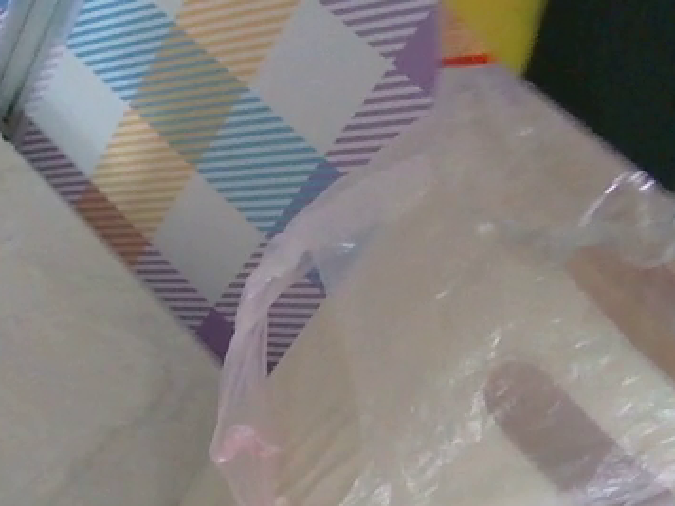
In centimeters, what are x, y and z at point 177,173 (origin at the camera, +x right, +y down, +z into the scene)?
(-14.3, -7.1, 65.5)

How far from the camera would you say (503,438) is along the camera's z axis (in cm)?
25.5

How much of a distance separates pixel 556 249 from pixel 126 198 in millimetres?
516

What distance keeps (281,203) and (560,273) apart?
1.299ft

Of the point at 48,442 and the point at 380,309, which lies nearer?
the point at 380,309

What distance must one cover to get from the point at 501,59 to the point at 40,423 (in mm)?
395

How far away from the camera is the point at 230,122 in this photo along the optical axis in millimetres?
622

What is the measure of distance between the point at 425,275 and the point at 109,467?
0.28 metres

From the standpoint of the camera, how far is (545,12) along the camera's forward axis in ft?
0.44

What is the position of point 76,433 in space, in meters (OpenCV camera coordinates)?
(-0.166, 0.115, 0.455)

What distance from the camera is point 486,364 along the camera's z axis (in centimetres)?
25.5

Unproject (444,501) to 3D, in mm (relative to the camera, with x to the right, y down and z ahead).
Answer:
(38, 89, 268)

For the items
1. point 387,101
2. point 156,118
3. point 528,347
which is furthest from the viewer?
point 156,118

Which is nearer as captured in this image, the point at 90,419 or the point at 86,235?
the point at 90,419

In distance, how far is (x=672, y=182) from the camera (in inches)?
5.02

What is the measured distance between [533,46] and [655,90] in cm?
2.2

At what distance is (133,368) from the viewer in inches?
20.83

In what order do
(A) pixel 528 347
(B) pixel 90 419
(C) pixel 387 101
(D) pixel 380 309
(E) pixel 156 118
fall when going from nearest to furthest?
(A) pixel 528 347 < (D) pixel 380 309 < (B) pixel 90 419 < (C) pixel 387 101 < (E) pixel 156 118

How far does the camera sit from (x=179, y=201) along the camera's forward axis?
2.169 feet

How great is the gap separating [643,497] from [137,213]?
53.4 centimetres

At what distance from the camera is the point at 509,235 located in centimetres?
25.4

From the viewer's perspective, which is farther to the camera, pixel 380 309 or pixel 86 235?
pixel 86 235

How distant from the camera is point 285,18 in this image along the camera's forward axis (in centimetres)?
58.2
